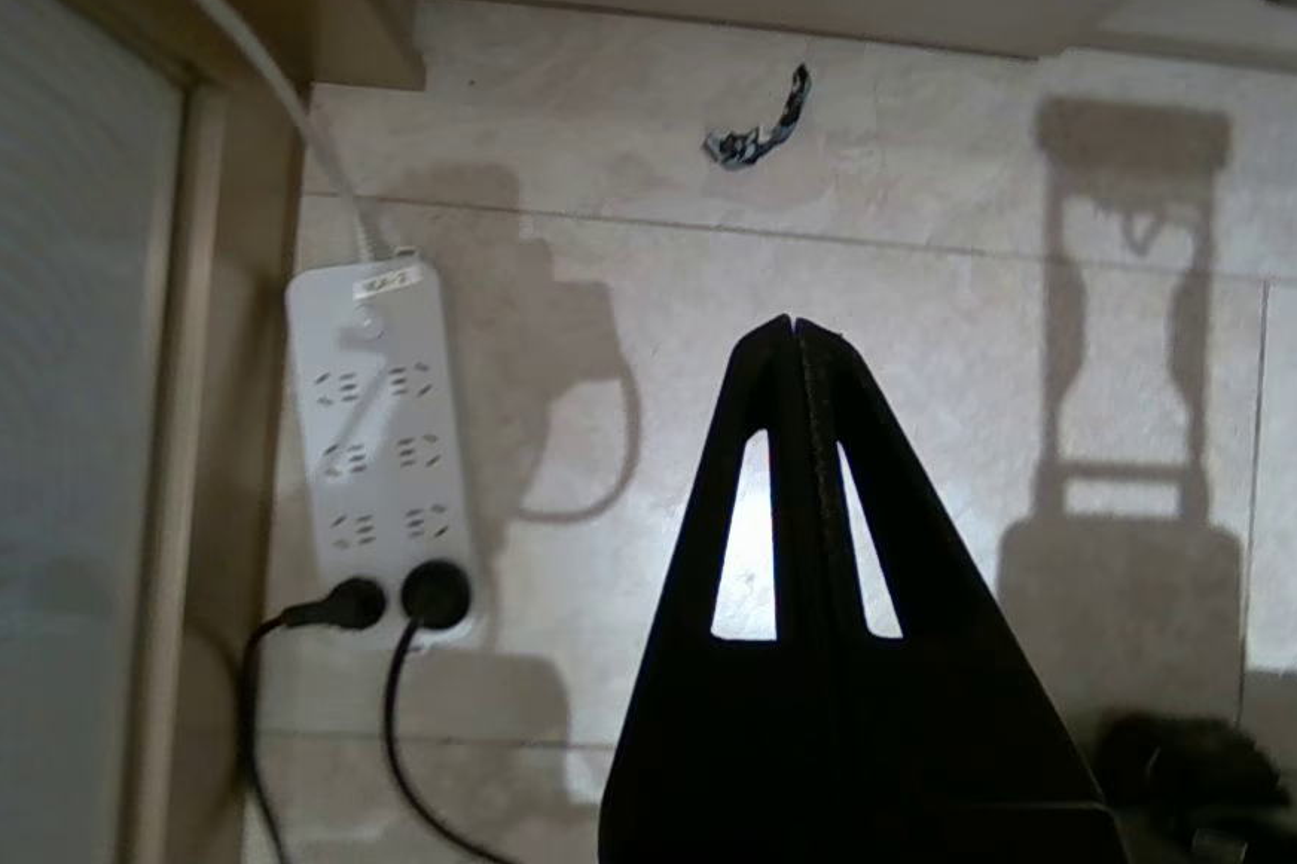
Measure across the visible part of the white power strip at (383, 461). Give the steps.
Physical span ≈ 17.6 cm
Endpoints: (357, 265), (400, 583)
Span in pixels = √((400 − 357)² + (583 − 265)²) = 321 px
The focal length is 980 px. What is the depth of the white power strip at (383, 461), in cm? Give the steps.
Depth = focal length × physical span / span in pixels = 980 × 17.6 / 321 = 53.7 cm
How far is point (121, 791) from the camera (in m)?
0.436
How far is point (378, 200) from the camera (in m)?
0.570
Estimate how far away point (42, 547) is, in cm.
36.8
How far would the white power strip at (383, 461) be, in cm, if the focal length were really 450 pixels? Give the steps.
Depth = focal length × physical span / span in pixels = 450 × 17.6 / 321 = 24.7 cm
